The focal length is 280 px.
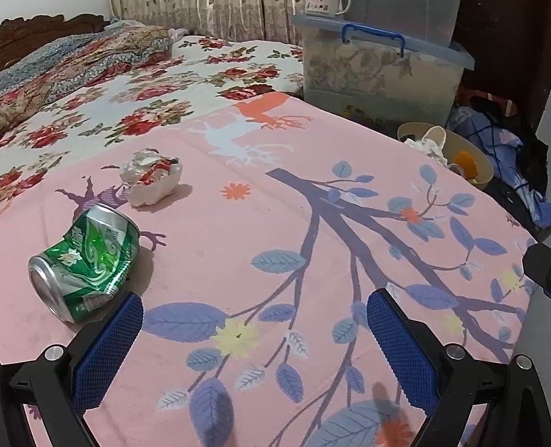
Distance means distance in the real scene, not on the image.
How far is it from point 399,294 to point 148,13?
2.198 meters

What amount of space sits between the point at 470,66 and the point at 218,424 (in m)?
0.736

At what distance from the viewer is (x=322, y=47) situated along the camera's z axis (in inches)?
23.67

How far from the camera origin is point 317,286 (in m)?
0.230

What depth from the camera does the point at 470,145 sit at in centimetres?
48.7

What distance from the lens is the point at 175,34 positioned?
1322 millimetres

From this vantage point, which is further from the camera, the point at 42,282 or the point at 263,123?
the point at 263,123

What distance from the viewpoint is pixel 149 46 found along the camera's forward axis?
1.165 meters

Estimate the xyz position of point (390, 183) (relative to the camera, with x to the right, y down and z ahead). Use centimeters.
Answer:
(15.0, -5.1, 34.2)

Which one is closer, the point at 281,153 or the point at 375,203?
the point at 375,203

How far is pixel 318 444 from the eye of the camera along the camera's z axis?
0.454 feet

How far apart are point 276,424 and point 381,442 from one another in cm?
7.4

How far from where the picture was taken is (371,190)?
0.329 metres

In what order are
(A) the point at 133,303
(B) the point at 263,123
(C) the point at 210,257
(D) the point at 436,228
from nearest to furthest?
(A) the point at 133,303
(C) the point at 210,257
(D) the point at 436,228
(B) the point at 263,123

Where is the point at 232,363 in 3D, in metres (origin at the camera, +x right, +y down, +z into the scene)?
(-0.029, 0.098, 0.179)

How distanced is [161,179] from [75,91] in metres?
1.226

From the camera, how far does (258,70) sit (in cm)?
95.9

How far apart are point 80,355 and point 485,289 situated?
1.051 ft

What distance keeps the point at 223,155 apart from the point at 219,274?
206mm

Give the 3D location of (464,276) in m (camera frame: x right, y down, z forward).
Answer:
(0.194, 0.055, 0.237)

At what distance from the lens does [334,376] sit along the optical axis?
0.573 ft

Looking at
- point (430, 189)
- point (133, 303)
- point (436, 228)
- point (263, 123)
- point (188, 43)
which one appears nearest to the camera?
point (133, 303)

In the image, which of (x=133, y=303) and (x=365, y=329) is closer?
(x=133, y=303)
